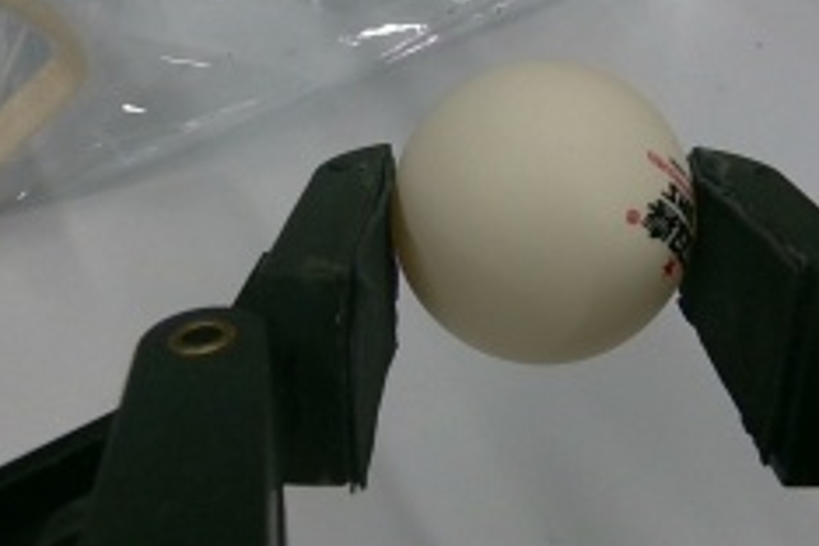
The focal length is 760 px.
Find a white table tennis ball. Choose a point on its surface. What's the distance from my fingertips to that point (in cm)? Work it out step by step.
Where the fingertips would meet: pixel (538, 208), depth ~ 11.2 cm
White table tennis ball: pixel (544, 211), depth ~ 7.7 cm
Forward = object depth - fingertip depth = 7.7 - 11.2 = -3.5 cm
Right of the fingertips ~ -0.2 cm
Down from the fingertips ~ -0.2 cm
Distance = sqrt(forward**2 + right**2 + down**2) = sqrt((-3.5)**2 + (-0.2)**2 + (-0.2)**2) = 3.5 cm
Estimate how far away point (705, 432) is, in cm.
19.1
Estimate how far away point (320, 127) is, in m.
0.219
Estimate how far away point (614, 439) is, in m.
0.187
